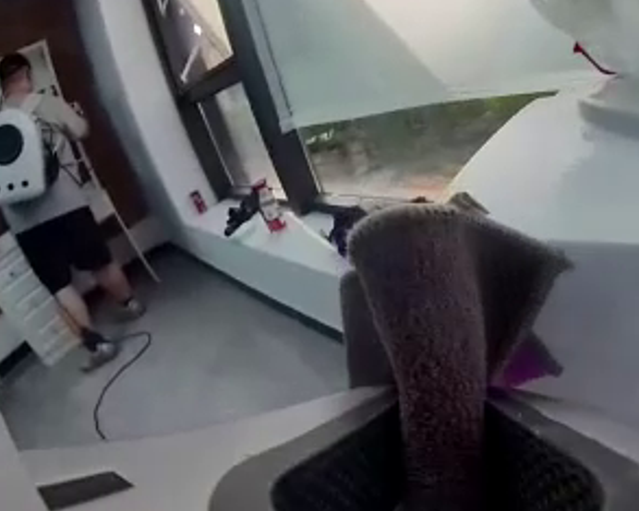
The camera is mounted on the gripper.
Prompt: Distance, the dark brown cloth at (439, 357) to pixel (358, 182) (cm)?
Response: 131.0 cm

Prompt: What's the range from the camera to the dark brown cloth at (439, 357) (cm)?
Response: 8.3 cm

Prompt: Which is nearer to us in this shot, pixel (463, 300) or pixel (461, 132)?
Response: pixel (463, 300)

